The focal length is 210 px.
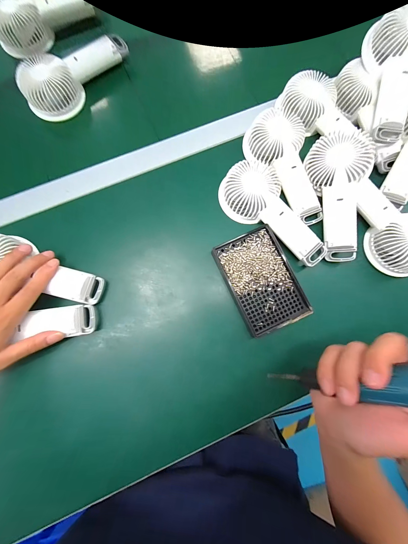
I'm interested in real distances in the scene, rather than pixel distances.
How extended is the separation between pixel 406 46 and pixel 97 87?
0.460m

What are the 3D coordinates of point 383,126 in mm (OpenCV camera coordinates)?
(255, -206, 302)

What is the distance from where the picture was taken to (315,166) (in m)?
0.304

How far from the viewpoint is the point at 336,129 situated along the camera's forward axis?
325 mm

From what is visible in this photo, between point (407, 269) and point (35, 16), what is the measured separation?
0.699 meters

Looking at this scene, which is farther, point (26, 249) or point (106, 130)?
point (106, 130)

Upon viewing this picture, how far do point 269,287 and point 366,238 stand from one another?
172mm

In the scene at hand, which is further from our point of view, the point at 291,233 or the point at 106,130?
the point at 106,130

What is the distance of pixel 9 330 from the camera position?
0.799ft

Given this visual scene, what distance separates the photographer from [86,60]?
1.100 feet

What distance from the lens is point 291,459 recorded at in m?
0.372

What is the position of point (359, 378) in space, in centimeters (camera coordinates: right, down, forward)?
(13.2, 9.1, 18.1)

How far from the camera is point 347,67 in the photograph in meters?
0.329

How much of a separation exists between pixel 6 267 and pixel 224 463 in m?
0.395

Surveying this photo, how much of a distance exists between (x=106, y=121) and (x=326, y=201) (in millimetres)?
397

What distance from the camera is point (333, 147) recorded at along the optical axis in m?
0.289

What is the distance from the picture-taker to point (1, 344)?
0.789 feet

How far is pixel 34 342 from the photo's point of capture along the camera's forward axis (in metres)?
0.250

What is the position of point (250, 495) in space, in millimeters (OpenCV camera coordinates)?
(61, 296, 282)

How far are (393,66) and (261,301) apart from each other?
14.74 inches

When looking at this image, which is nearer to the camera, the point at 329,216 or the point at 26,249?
the point at 26,249
